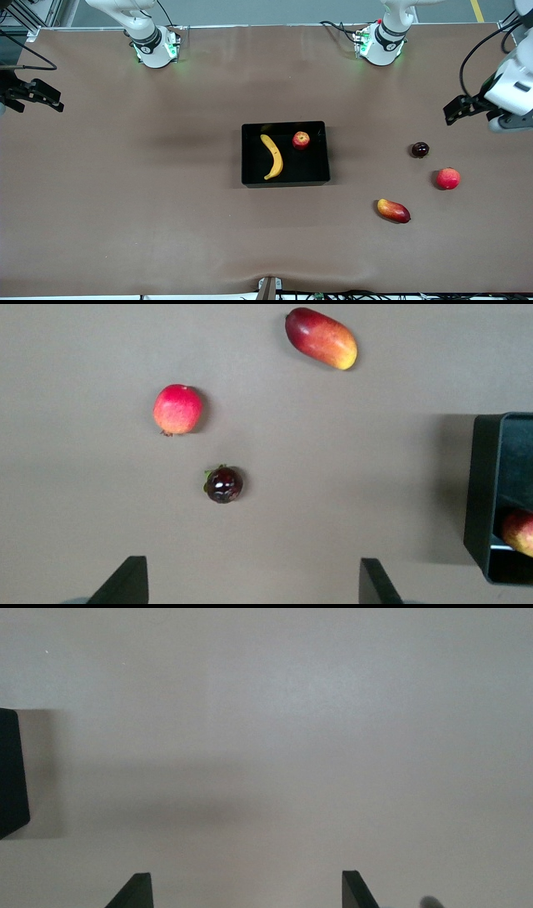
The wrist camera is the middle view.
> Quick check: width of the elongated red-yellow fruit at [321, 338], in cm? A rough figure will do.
6cm
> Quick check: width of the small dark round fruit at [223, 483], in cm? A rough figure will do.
6cm
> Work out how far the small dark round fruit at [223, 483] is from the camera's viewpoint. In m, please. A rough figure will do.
0.58m
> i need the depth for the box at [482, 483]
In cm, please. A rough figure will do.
53cm
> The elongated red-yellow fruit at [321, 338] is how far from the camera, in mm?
524mm
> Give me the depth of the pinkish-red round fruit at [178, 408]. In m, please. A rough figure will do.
0.55m
